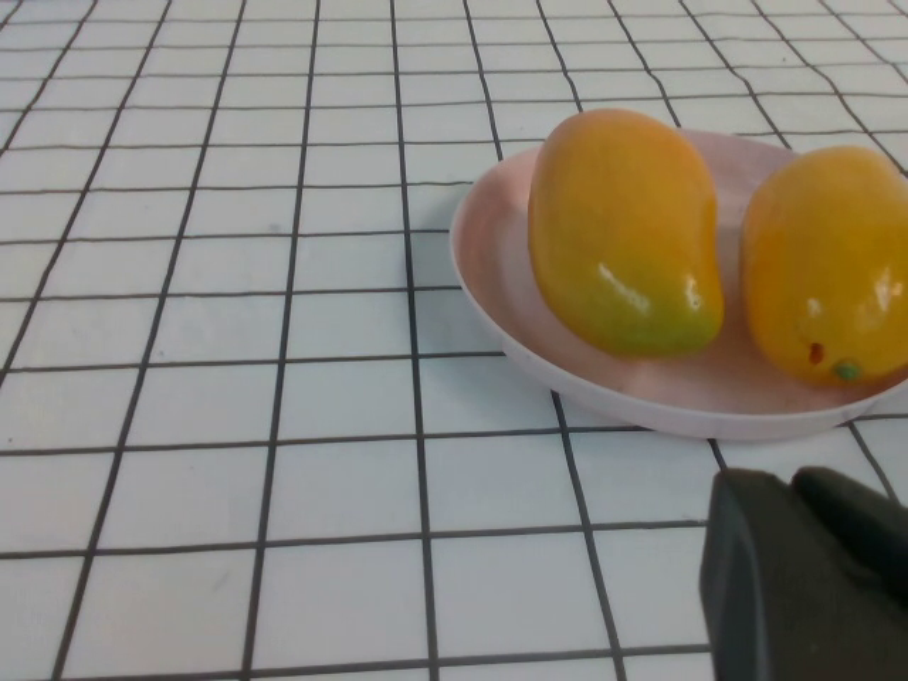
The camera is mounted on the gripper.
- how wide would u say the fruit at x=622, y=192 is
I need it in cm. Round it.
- The width across the fruit at x=622, y=192 works out to 6 centimeters.
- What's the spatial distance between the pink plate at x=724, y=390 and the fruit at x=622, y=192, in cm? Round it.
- The distance separating the pink plate at x=724, y=390 and the fruit at x=622, y=192 is roughly 8 centimeters.
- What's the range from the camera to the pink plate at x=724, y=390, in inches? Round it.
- The estimated depth of the pink plate at x=724, y=390 from the camera is 12 inches.
